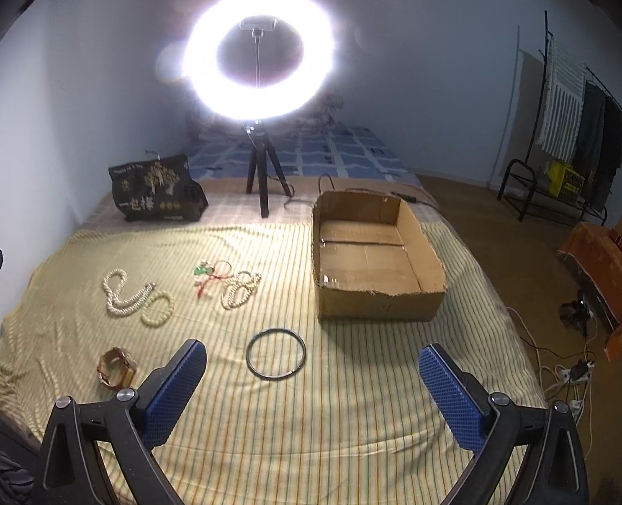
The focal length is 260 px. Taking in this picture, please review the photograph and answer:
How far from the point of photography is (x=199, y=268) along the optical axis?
39.6 cm

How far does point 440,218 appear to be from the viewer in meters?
0.560

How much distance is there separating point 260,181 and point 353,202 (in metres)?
0.199

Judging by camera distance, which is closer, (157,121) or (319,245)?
(319,245)

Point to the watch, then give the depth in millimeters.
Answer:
[116, 367], 241 millimeters

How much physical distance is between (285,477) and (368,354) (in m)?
0.171

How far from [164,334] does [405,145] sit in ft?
6.212

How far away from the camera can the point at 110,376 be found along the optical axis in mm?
228

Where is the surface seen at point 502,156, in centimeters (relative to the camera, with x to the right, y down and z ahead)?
(160.5, -83.9, 161.5)

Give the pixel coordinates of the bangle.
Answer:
(275, 354)

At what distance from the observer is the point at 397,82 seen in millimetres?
1407

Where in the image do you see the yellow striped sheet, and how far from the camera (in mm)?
(350,415), 226 mm

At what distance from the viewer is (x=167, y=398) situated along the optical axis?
0.215ft

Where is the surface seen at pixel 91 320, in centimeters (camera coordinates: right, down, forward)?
(-34.9, 10.3, 28.8)

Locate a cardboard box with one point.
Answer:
(376, 285)

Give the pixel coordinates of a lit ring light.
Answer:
[260, 55]

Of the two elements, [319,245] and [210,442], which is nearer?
[210,442]

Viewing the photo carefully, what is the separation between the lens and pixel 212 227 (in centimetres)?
48.1

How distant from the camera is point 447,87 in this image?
4.500ft

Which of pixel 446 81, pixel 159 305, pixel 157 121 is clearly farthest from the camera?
pixel 446 81

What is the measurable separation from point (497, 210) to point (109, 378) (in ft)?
6.720

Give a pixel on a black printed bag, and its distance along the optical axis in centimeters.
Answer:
[156, 191], 48.0 centimeters

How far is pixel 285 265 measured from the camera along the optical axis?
0.406 metres
